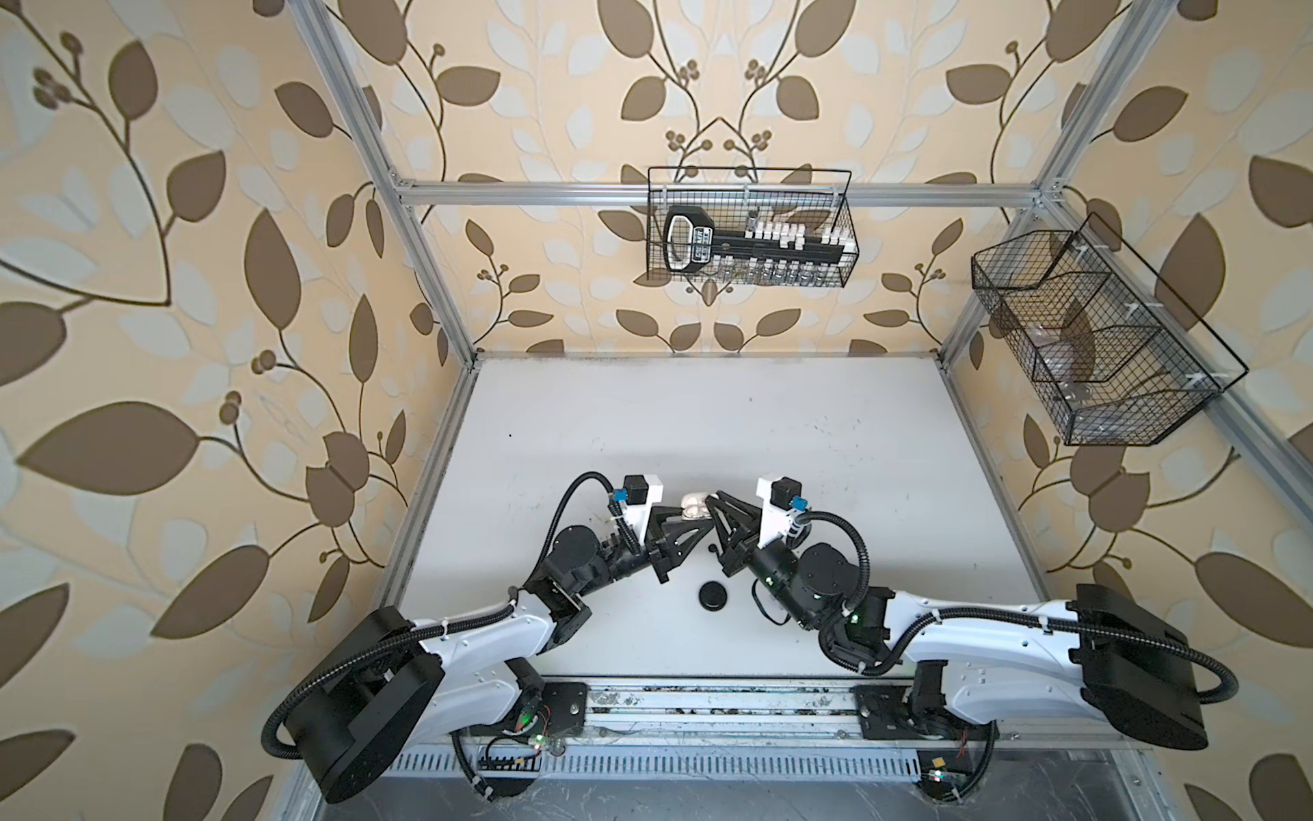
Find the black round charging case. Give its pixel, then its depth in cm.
(712, 596), 84.8 cm
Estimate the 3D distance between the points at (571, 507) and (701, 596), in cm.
28.7
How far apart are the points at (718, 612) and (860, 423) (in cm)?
52.1
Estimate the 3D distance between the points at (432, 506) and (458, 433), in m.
0.176
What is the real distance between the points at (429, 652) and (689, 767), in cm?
45.1
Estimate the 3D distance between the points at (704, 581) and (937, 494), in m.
0.498
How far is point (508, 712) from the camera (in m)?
0.637
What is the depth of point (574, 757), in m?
0.720
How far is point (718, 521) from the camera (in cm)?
69.7
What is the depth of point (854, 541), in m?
0.505
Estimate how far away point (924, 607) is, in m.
0.551
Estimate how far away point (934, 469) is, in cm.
102.7
